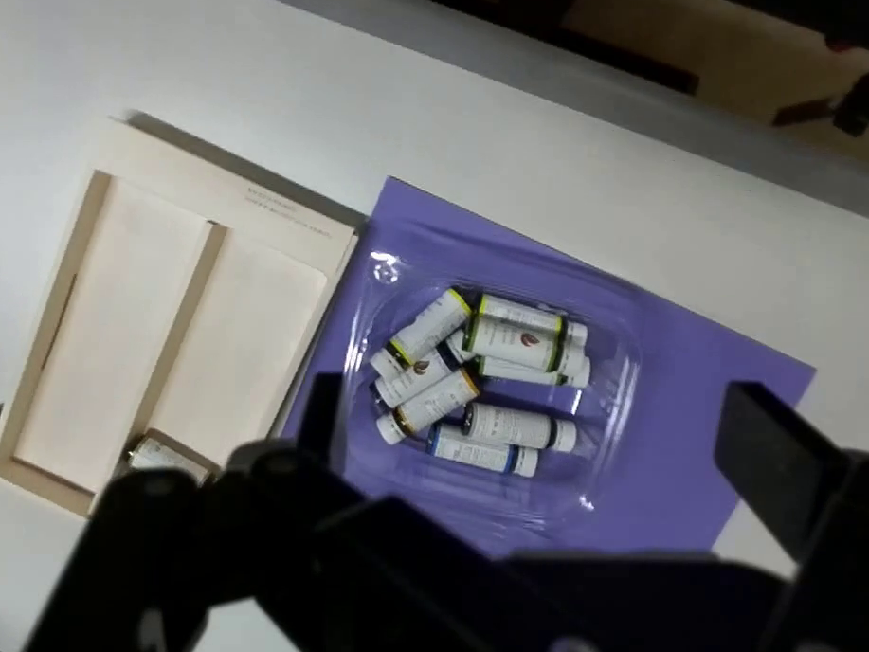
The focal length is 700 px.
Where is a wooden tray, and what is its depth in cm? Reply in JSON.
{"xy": [198, 185], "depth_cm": 46.4}
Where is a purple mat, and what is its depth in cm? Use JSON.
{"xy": [704, 381], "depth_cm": 50.2}
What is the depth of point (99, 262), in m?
0.503
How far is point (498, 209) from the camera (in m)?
0.482
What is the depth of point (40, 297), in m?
0.515
